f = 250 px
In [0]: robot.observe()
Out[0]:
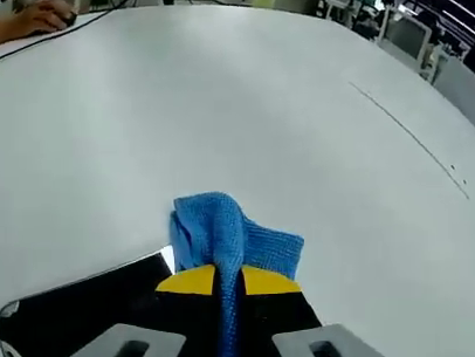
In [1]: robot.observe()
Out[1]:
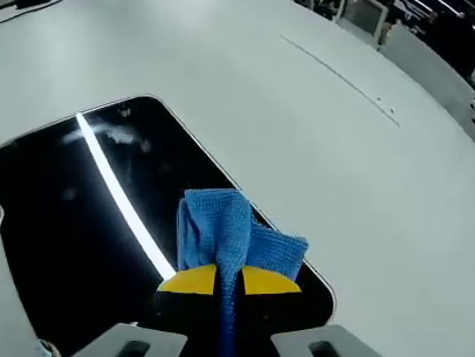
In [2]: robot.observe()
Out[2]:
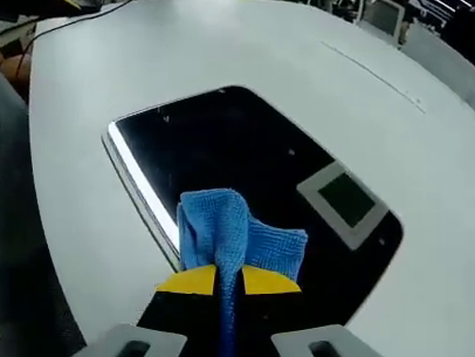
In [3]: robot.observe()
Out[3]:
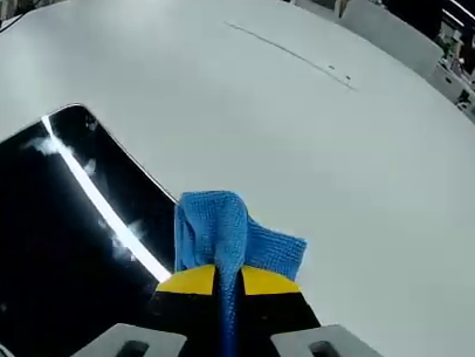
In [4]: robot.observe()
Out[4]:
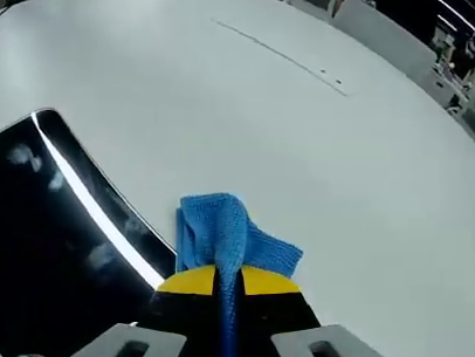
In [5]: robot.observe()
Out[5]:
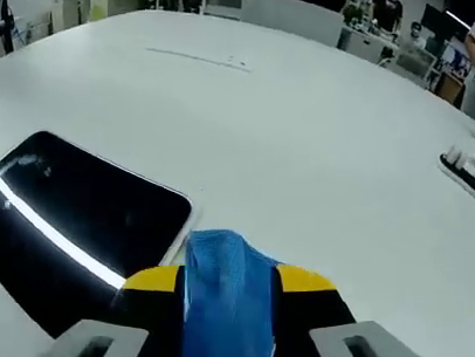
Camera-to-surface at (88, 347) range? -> About 4.7 centimetres.
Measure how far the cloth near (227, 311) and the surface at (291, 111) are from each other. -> About 30.8 centimetres.
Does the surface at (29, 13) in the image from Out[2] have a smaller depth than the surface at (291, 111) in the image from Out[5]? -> Yep.
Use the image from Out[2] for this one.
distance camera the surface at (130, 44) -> About 31.6 centimetres.
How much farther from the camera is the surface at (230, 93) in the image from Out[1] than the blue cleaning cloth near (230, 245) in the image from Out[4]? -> 13.8 centimetres.
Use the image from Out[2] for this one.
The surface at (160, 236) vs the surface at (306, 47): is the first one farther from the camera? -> Nope.
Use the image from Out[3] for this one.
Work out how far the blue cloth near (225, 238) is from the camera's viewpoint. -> About 11.6 centimetres.
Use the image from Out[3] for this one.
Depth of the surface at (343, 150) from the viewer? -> About 23.7 centimetres.
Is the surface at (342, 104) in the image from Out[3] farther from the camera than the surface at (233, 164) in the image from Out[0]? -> Yep.
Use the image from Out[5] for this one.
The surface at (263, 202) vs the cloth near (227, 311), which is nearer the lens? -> The cloth near (227, 311).
